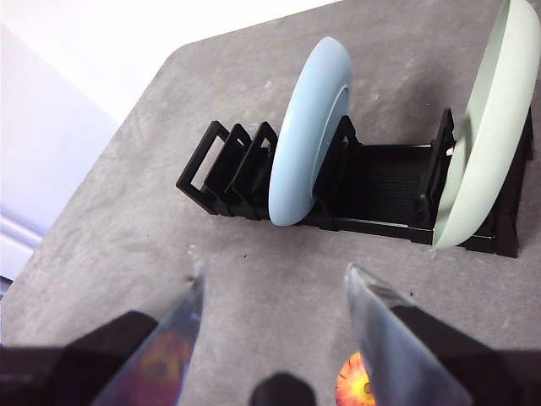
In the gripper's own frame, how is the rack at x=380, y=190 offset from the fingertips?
right by 12.1 centimeters / down by 7.5 centimeters / forward by 30.0 centimeters

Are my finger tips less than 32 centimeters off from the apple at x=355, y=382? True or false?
true

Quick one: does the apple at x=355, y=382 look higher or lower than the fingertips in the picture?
lower

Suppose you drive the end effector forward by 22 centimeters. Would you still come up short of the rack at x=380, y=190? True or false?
true

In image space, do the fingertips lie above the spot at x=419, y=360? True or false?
true

